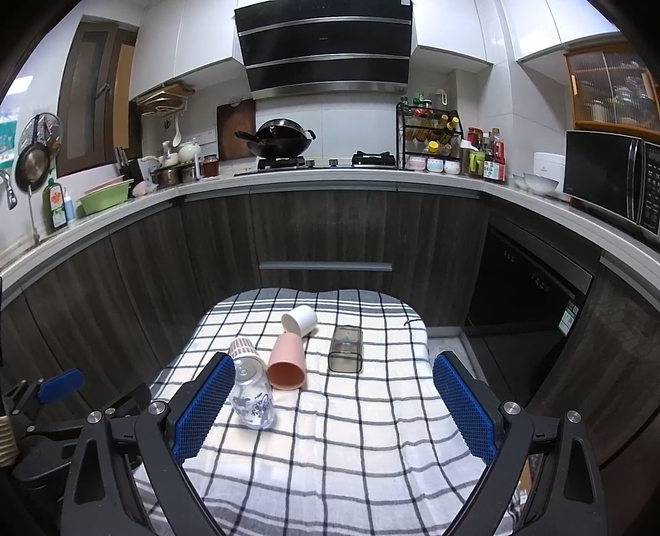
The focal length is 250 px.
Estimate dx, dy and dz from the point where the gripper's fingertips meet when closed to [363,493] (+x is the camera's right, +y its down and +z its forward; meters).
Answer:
(0.039, 0.254, 0.129)

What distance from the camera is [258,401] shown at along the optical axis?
325 mm

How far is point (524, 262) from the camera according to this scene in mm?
636

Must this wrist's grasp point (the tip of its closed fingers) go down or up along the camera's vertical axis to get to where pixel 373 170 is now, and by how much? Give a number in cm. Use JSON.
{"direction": "up", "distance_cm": 44.8}

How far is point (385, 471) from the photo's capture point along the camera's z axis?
28.8 centimetres

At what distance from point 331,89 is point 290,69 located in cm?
26.6

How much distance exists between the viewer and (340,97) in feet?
3.868

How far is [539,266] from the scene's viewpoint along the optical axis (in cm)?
55.4

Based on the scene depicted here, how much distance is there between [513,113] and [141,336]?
1801 mm

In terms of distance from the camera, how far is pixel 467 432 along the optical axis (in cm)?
7.1

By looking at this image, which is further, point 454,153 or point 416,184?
point 454,153

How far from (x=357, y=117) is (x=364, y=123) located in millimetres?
54

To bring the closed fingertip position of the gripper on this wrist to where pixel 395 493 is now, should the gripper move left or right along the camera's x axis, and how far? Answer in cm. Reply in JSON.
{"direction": "right", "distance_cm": 8.3}

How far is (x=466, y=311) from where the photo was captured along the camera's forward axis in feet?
3.665

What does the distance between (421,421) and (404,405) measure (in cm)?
4.7

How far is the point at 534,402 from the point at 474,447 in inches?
29.92

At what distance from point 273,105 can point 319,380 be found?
4.905 ft

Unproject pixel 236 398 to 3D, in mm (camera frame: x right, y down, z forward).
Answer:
(-137, 163, 310)

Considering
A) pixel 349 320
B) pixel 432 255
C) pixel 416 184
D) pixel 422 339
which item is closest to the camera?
pixel 422 339

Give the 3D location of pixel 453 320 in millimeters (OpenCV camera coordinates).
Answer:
(588, 187, 1151)

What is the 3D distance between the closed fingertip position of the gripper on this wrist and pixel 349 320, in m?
0.514

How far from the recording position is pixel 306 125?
4.187 ft

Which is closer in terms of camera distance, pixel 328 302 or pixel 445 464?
pixel 445 464

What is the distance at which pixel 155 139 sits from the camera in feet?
3.919

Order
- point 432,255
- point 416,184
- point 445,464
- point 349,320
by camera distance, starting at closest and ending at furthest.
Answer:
point 445,464
point 349,320
point 416,184
point 432,255

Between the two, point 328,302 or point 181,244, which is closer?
point 328,302

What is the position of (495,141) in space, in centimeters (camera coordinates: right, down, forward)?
(69.2, -60.7, 80.3)
